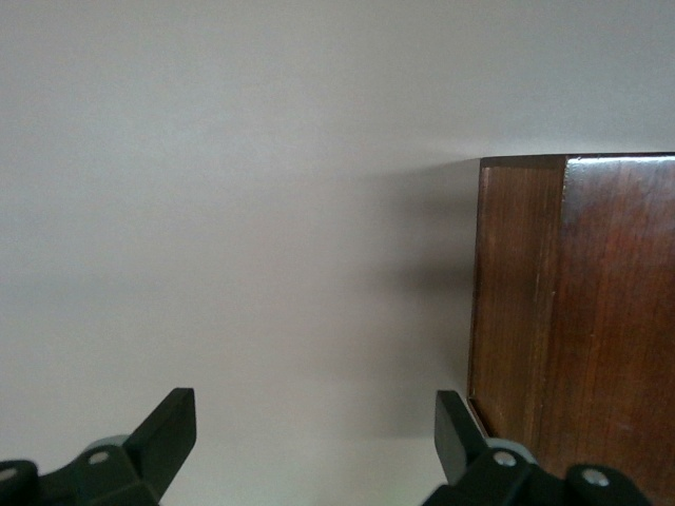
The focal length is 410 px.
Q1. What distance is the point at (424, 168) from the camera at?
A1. 20.7 in.

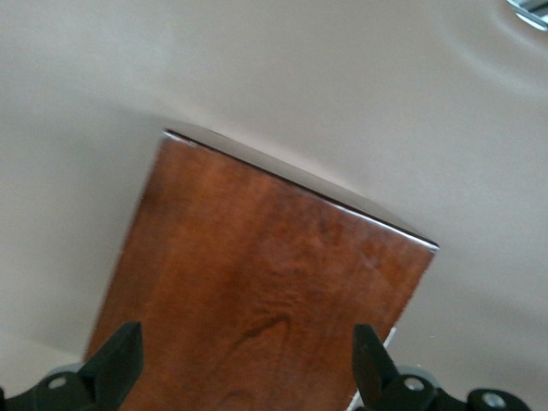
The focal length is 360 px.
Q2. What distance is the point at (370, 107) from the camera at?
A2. 19.7 in.

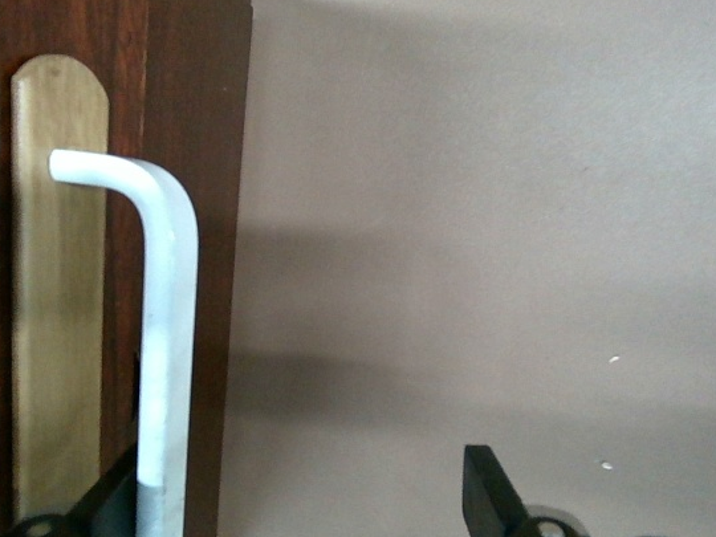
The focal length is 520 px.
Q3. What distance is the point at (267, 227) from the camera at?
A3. 10.7 in.

